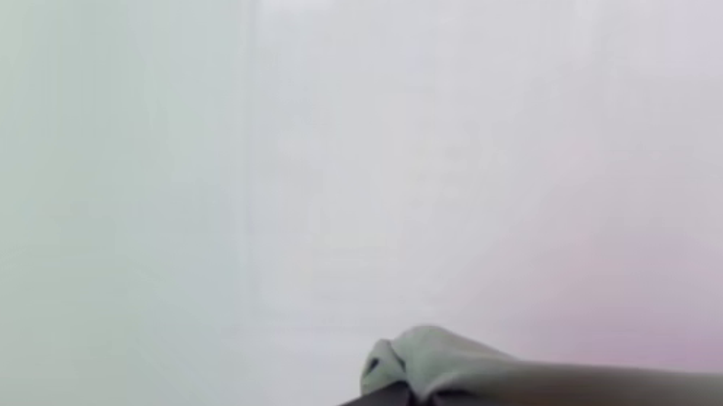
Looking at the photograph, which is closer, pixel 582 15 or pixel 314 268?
pixel 582 15

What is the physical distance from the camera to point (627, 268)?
0.32 meters

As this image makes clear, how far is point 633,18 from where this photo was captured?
0.26 meters

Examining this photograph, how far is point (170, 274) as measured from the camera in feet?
1.04

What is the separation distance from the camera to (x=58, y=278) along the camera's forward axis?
1.054 feet

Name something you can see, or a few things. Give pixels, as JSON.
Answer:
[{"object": "t-shirt", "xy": [684, 402]}]

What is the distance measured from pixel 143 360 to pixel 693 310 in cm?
43.3

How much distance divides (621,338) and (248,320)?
27.7 cm

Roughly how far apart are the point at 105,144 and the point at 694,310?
444 mm

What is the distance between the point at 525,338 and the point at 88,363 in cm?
34.1

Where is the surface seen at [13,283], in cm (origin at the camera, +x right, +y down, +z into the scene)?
(-27.6, 5.3, 32.3)

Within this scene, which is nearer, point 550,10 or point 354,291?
point 550,10

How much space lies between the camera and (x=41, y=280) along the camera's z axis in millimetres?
322

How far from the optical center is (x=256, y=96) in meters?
0.28

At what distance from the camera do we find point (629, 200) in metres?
0.30

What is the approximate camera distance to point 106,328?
1.099 ft

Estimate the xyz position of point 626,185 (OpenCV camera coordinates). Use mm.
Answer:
(170, -15, 295)
